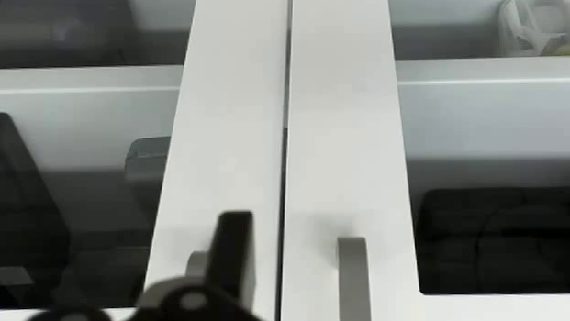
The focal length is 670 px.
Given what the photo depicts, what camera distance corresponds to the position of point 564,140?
0.527m

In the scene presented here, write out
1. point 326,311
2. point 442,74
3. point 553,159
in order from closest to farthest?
1. point 326,311
2. point 442,74
3. point 553,159

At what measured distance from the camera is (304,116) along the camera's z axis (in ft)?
1.270

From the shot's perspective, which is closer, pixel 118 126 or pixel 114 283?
pixel 118 126

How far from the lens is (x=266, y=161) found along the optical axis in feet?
1.221

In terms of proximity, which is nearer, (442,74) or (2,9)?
(442,74)

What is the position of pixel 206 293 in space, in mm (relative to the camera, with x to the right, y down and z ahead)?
(-14, 23, 117)

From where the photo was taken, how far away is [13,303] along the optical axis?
2.062 ft

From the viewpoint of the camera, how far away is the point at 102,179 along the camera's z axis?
57.4cm

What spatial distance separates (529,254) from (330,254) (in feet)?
0.876

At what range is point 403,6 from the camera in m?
0.689

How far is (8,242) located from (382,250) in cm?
37.6

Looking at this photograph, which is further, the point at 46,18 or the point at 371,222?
the point at 46,18

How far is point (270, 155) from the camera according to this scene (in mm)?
375

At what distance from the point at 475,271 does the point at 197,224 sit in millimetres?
270

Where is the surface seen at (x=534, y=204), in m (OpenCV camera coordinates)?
(0.209, 0.037, 0.555)

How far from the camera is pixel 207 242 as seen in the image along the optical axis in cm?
34.1

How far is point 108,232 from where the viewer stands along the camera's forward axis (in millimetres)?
633

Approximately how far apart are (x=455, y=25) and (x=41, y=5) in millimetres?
408

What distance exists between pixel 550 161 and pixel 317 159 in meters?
0.270

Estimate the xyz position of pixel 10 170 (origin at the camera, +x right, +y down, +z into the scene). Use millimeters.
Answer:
(-210, 8, 525)

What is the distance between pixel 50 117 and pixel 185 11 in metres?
0.219

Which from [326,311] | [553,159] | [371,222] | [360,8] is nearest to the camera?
[326,311]
